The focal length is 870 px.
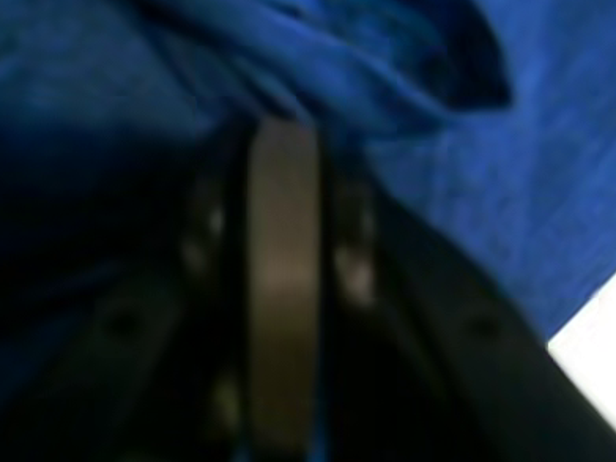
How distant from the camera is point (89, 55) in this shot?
0.12m

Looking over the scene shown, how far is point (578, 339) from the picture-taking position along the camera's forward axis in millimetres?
171

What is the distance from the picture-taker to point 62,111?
116mm

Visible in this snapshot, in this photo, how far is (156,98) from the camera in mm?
119

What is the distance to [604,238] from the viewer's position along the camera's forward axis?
0.538ft

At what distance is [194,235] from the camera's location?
94 millimetres

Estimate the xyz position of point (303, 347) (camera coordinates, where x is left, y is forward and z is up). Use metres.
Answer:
(0.001, 0.094, -0.013)

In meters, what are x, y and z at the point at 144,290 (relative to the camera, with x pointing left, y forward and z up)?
(0.017, 0.088, -0.006)

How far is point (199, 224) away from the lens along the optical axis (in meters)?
0.10

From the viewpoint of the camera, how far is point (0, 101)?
0.377ft

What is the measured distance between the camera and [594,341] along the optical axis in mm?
172
